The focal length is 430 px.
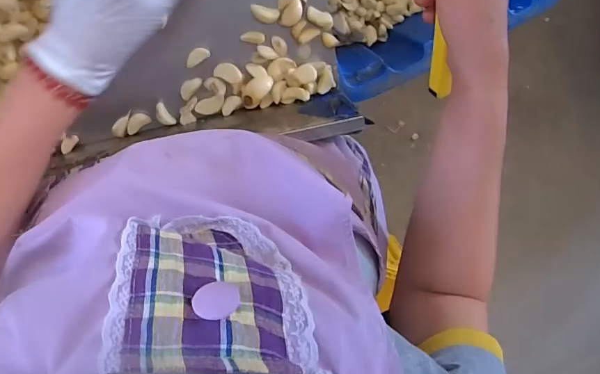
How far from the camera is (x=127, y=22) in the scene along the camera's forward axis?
238 millimetres

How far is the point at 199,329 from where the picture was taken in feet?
0.527

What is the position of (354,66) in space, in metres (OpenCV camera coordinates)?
(0.070, -0.140, 0.499)

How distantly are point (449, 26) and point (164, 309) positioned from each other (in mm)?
263

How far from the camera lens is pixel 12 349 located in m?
0.149

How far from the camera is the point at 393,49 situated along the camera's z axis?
0.569 m

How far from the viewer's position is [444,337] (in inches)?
11.54

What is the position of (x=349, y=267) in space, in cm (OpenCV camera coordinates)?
(3.3, 5.0, 26.5)

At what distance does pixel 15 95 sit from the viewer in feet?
0.750

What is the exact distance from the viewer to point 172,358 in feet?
0.477

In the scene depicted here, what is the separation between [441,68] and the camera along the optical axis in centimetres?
35.2

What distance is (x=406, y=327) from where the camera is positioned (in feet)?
1.218

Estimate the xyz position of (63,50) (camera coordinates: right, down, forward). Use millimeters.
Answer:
(-145, -88, 229)
